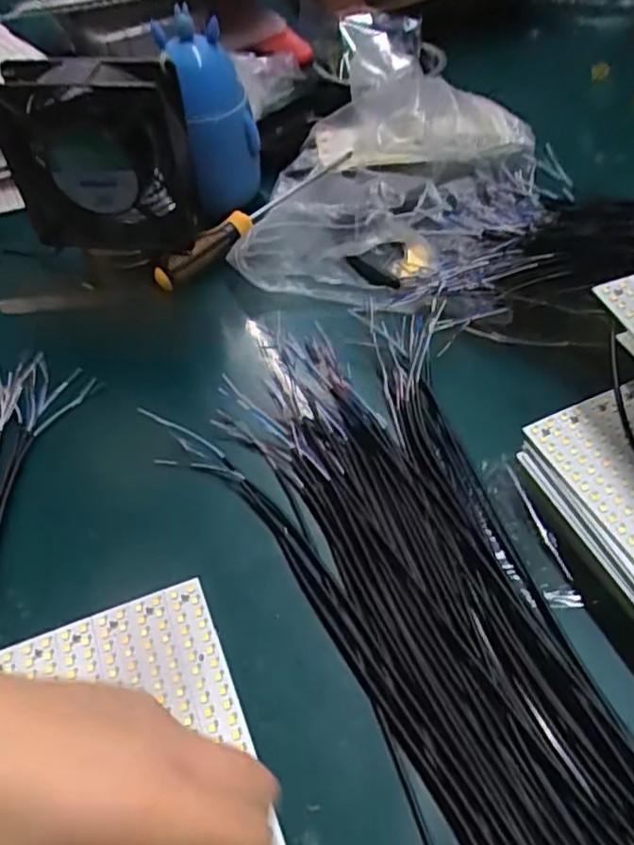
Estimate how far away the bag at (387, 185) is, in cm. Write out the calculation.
Edge pixels: (265, 216), (533, 216)
Actual size ≈ 20.7 cm
Size in pixels = 533 - 265 = 268 px
Focal length ≈ 670 px
Distance = focal length × actual size / size in pixels = 670 × 20.7 / 268 = 51.8 cm
